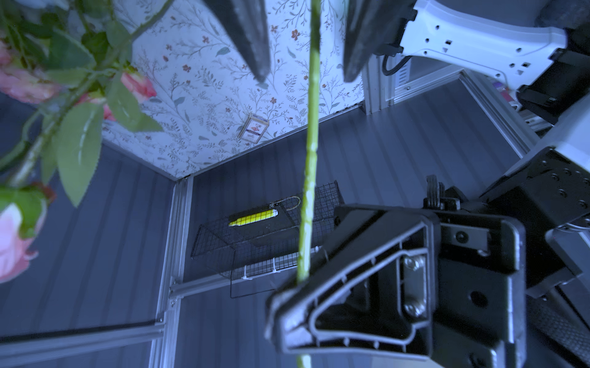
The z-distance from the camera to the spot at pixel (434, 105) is 611 mm.
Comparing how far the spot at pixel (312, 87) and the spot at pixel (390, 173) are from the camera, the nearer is the spot at pixel (312, 87).
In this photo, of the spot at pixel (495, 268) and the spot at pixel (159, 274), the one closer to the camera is the spot at pixel (495, 268).
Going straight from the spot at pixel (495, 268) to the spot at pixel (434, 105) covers 658 mm.
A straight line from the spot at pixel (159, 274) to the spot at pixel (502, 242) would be 815 mm long.
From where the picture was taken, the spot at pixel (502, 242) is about 87 mm away.
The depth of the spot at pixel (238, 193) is 730 mm.
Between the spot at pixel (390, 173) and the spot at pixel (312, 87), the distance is 549 mm.
